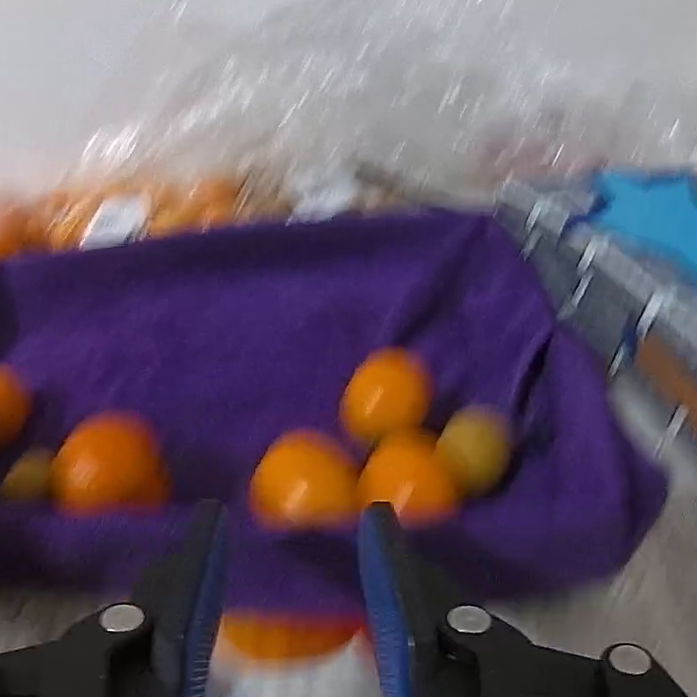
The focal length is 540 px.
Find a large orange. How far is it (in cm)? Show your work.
Pixel: (304, 480)
Edge pixels: (251, 481), (355, 476)
Apparent span = √((355 − 251)² + (481 − 476)²) = 104 px
Real span ≈ 3.4 cm
Depth = focal length × real span / apparent span = 540 × 3.4 / 104 = 17.7 cm
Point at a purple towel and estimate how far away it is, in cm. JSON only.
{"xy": [235, 338], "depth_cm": 27.8}
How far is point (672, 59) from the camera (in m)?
0.33
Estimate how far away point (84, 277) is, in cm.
32.7
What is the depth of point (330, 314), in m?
0.28
